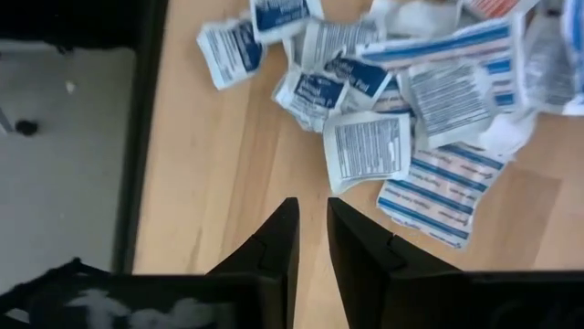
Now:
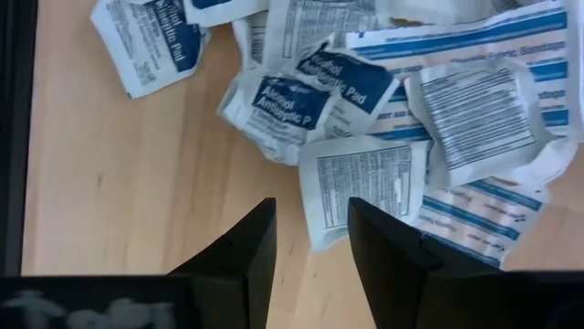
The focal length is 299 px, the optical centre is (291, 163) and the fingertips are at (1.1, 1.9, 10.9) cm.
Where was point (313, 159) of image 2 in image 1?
[332, 127]
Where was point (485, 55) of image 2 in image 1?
[454, 56]
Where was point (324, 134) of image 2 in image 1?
[340, 112]
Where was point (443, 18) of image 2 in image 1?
[425, 33]
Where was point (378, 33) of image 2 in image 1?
[378, 44]
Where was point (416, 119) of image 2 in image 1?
[405, 102]
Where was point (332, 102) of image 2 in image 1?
[345, 90]
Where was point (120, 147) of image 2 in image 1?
[207, 124]
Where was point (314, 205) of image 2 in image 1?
[333, 160]
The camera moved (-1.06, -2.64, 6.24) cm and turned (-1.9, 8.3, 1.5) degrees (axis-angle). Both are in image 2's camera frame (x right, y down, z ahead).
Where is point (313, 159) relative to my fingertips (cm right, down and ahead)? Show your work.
In image 1: (332, 127)
Lens distortion: small
With the camera's turn undone = (332, 127) rotated by (1.9, -8.3, -1.5) degrees = (287, 117)
Shift in y = 117 - 159 = -42 px
Pixels from centre = 117 - 163 = -46 px
Depth = (focal length * move down - pixels from centre * move ahead) / shift = (299 * (-2.64) - (-46) * 6.24) / (-42) = (-789.36 - (-287.04)) / (-42) = -502.32 / (-42) = 12.0 cm
Right of the camera = (x - centre x) * depth / focal length = (313 - 291) * 12.0 / 299 = 0.9 cm
Down from the camera = (y - centre y) * depth / focal length = (159 - 163) * 12.0 / 299 = -0.2 cm
From the fingertips = (right, down, depth) - fingertips = (0.9, -0.2, 12.0) - (1.1, 1.9, 10.9) = (-0.2, -2.1, 1.1) cm
If I closed now, would that point be between the fingertips? no
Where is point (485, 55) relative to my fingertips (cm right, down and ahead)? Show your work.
In image 1: (454, 56)
Lens distortion: small
With the camera's turn undone = (454, 56) rotated by (1.9, -8.3, -1.5) degrees = (400, 48)
Shift in x = 400 - 485 = -85 px
Pixels from centre = 400 - 291 = 109 px
Depth = (focal length * move right - pixels from centre * move ahead) / shift = (299 * (-1.06) - 109 * 6.24) / (-85) = (-316.94 - 680.16) / (-85) = -997.1 / (-85) = 11.7 cm
Right of the camera = (x - centre x) * depth / focal length = (485 - 291) * 11.7 / 299 = 7.6 cm
Down from the camera = (y - centre y) * depth / focal length = (55 - 163) * 11.7 / 299 = -4.2 cm
From the fingertips = (right, down, depth) - fingertips = (7.6, -4.2, 11.7) - (1.1, 1.9, 10.9) = (6.5, -6.1, 0.8) cm
If I closed now, would that point be between the fingertips? no
